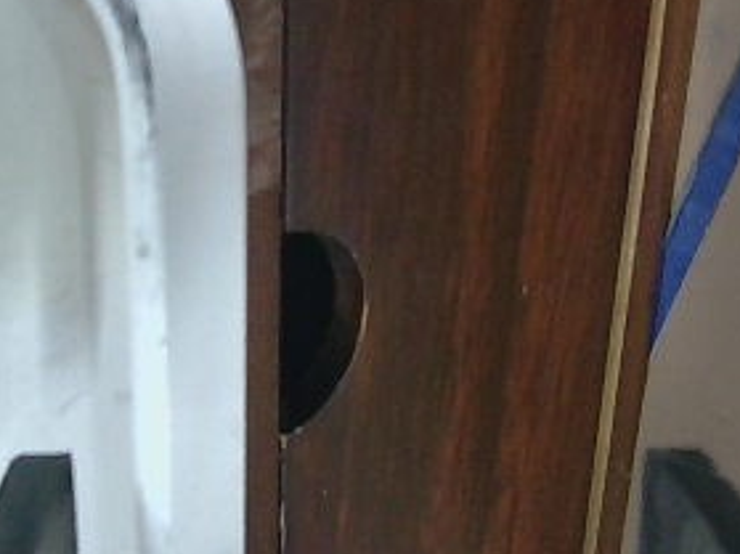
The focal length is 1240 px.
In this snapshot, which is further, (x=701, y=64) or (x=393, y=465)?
(x=701, y=64)

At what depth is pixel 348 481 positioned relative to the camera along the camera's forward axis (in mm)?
234

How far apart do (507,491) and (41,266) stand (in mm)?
144

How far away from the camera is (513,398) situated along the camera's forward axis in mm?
263

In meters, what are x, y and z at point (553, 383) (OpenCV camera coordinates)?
(0.039, 0.022, 0.272)

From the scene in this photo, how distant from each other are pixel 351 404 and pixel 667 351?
0.10 metres

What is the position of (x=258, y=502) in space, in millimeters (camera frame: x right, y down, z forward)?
(-19, 39, 217)

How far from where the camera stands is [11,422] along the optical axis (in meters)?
0.17

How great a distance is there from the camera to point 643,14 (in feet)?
0.81

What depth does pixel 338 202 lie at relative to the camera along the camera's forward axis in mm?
205

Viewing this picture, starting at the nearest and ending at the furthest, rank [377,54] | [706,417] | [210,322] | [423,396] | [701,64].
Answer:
[210,322], [377,54], [423,396], [701,64], [706,417]

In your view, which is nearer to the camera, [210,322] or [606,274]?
[210,322]

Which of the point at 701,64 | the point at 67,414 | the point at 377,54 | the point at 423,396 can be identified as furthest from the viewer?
the point at 701,64

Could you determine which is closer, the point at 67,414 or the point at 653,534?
the point at 653,534

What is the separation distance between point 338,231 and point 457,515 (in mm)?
83

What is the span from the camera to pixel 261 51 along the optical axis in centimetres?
18.1

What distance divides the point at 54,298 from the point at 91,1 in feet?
0.16

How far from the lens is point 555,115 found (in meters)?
0.24

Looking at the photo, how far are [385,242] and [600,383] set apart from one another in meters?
0.09

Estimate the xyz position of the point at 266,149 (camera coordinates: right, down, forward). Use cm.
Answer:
(-1.6, -1.9, 18.9)

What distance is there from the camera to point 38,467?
0.14m

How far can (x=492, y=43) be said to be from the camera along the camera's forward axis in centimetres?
21.9

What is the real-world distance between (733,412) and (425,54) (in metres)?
0.12
